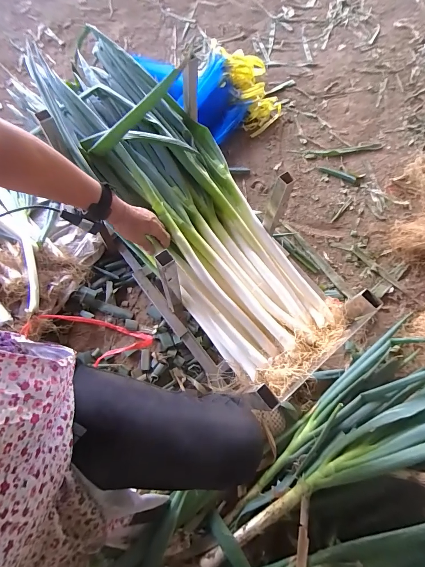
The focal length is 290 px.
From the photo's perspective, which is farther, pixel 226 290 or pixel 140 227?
pixel 226 290

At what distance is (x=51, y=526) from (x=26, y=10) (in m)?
1.92

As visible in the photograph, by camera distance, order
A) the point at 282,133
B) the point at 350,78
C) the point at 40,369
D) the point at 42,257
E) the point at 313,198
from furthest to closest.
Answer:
the point at 350,78, the point at 282,133, the point at 313,198, the point at 42,257, the point at 40,369

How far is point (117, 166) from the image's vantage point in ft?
1.98

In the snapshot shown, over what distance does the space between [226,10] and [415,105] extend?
1.07 m

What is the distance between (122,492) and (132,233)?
42.8 cm

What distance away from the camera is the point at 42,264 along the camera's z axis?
0.86 m

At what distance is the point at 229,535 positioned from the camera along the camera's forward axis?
656 mm

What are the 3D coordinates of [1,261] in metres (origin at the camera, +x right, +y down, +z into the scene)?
(-0.590, -0.060, 0.813)

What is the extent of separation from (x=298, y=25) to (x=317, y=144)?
873 mm

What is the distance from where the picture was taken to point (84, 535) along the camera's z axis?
37.9 cm

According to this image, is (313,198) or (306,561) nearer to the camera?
(306,561)

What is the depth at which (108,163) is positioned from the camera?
603 mm

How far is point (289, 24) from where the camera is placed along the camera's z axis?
5.156ft

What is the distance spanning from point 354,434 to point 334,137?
3.769 feet

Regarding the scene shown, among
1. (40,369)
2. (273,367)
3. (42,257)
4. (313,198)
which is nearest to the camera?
(40,369)

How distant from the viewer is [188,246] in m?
0.60

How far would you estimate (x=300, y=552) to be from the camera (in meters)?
0.63

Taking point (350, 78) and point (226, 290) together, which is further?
point (350, 78)

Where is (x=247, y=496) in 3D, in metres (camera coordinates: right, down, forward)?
(0.087, 0.533, 0.728)

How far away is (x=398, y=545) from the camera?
1.984ft

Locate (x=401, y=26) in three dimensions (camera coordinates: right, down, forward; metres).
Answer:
(1.028, -1.399, 1.586)

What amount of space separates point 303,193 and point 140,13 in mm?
1338
